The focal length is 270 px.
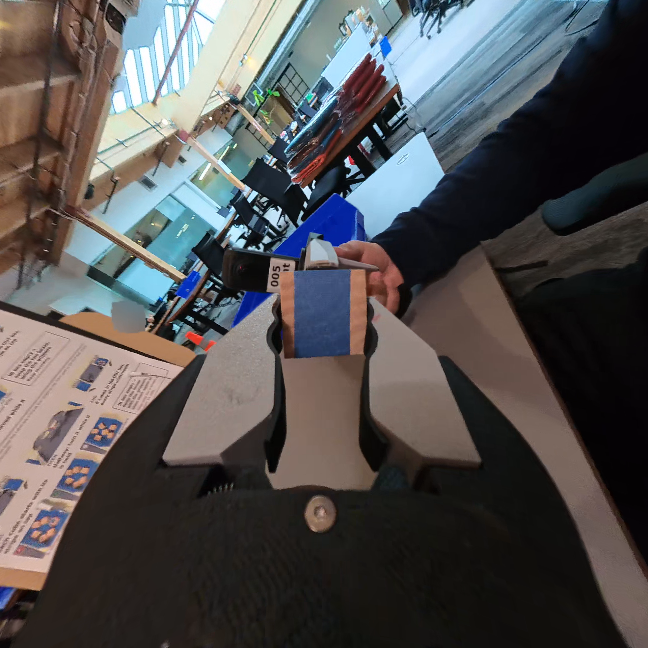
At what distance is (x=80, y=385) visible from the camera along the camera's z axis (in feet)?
1.37

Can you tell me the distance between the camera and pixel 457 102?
253.8 centimetres

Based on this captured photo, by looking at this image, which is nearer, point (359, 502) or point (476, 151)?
point (359, 502)

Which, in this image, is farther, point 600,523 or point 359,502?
point 600,523

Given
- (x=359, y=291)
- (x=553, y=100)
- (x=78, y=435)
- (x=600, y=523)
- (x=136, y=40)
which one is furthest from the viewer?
(x=136, y=40)

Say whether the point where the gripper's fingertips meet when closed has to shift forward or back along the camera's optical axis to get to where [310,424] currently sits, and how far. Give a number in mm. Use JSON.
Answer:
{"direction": "forward", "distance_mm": 225}

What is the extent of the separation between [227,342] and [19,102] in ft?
18.67

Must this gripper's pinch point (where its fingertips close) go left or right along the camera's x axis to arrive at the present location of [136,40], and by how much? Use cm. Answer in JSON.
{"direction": "left", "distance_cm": 199.3}

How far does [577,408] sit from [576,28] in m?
2.89

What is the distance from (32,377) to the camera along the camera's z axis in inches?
15.59

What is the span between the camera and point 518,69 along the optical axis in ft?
6.77

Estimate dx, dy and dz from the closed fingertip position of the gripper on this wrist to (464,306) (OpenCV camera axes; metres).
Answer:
(0.156, -0.005, 0.149)

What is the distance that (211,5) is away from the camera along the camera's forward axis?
4874mm

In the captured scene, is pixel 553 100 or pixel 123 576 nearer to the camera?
pixel 123 576

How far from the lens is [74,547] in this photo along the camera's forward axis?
48 millimetres

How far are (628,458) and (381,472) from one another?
0.36 m

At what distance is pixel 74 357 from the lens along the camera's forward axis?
1.415ft

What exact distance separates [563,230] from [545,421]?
29.5 centimetres

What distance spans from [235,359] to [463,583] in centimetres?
7.6

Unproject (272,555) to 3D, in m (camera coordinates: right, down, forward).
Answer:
(-0.009, 0.038, 0.045)

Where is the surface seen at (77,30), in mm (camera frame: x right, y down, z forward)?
(-2905, -3458, 3207)

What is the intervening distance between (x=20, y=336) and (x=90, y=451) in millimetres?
209

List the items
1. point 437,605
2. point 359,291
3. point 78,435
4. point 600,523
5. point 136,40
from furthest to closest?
point 136,40 → point 78,435 → point 600,523 → point 359,291 → point 437,605

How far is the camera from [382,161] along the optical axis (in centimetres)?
323.2

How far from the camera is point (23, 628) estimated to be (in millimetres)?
41

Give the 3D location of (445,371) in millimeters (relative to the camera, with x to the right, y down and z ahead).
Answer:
(39, 15, 87)

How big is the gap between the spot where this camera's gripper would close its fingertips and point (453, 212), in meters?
0.25
